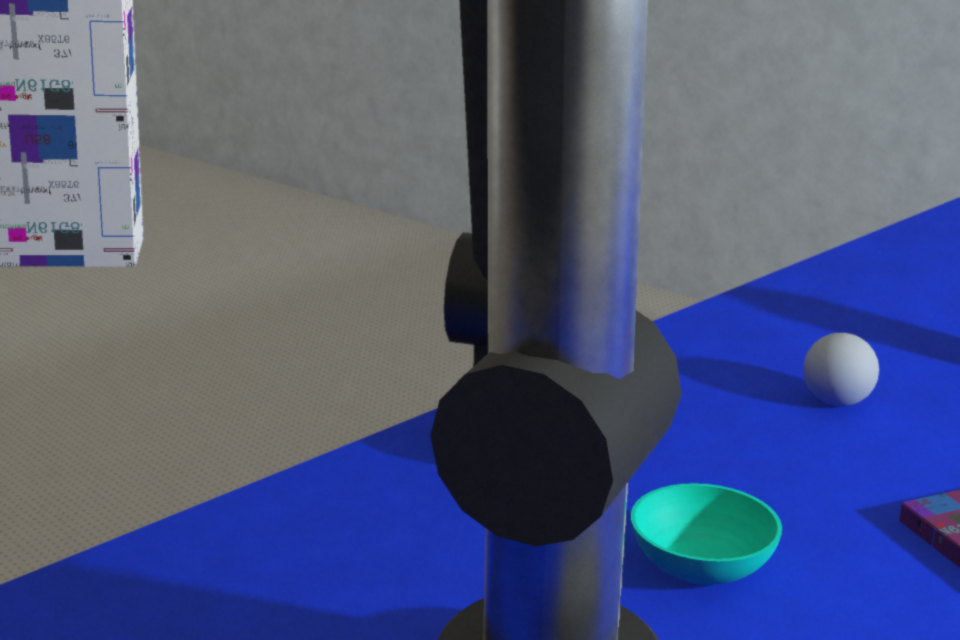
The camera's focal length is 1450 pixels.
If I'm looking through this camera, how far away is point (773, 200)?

3.61m

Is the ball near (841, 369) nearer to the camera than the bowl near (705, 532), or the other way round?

The bowl

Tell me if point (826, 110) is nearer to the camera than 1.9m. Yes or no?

No

